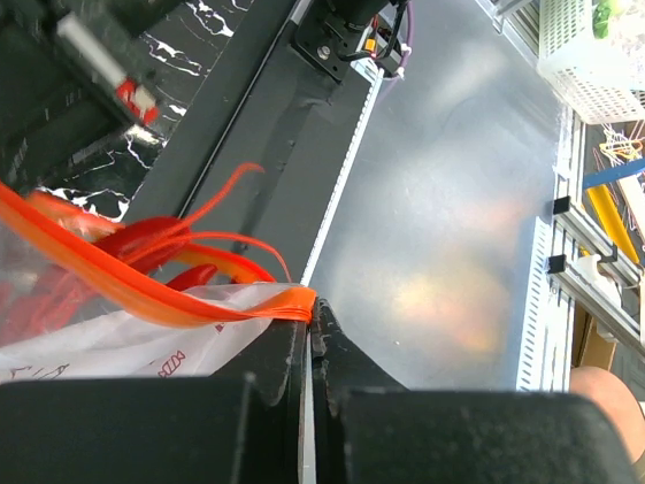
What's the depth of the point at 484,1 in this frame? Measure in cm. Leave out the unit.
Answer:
74.3
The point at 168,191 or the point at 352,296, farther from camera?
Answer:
point at 352,296
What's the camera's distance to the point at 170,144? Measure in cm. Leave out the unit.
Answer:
37.2
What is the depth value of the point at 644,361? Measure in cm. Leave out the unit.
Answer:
82.6
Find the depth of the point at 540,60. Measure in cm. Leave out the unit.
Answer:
80.0
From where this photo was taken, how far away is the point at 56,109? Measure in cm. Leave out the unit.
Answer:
19.3
